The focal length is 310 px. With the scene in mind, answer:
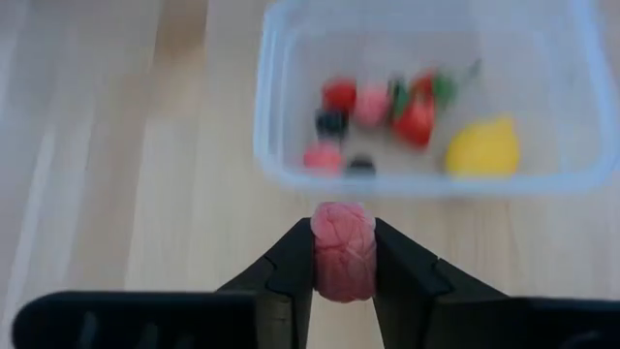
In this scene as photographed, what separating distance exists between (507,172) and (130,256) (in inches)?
10.69

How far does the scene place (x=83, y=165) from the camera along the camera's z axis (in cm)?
26.2

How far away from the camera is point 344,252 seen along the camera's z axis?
9.0cm

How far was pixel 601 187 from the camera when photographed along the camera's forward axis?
0.218 m

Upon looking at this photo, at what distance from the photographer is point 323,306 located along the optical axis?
215mm

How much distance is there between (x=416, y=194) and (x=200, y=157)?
0.171 metres

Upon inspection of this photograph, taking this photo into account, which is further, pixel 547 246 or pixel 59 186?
pixel 59 186

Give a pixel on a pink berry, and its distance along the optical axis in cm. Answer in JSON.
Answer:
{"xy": [344, 251], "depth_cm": 9.0}

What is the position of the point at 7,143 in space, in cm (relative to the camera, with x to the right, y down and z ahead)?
(-27.0, -2.9, 27.5)

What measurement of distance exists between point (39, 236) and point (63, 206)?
0.029m

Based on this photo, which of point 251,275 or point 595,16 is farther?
point 595,16

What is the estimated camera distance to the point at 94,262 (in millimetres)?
239

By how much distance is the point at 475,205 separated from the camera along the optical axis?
0.223 meters

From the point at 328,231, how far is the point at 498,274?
0.175 meters

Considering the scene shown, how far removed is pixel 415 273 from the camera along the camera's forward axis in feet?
0.219

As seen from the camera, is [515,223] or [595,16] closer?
[515,223]

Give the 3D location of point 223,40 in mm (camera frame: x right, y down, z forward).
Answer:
(-81, -124, 282)

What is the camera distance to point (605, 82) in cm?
23.8
